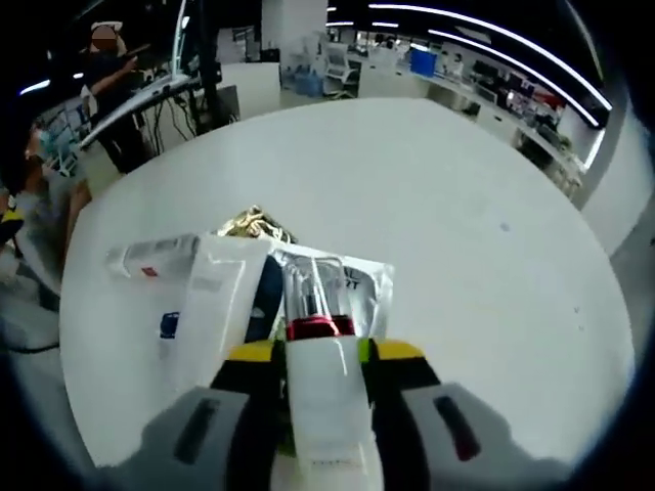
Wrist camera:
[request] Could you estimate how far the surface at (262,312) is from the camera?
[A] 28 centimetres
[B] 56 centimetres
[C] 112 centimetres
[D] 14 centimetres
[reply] D
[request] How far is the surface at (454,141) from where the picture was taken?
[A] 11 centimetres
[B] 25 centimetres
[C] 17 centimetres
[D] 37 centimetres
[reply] D
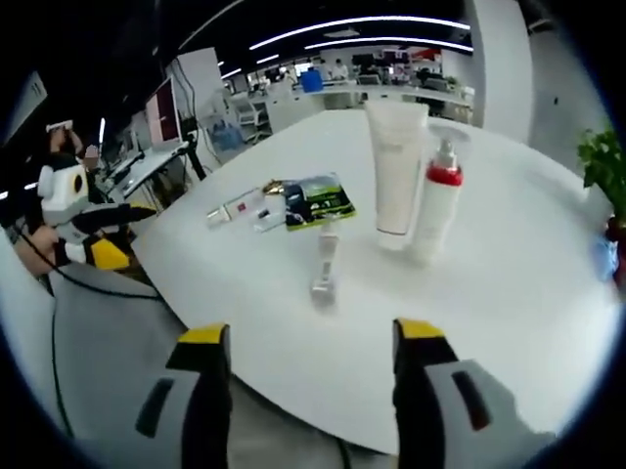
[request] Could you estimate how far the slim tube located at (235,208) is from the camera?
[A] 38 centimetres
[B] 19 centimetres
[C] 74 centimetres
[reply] A
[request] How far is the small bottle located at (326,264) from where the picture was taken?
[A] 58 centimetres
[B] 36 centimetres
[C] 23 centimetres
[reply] C
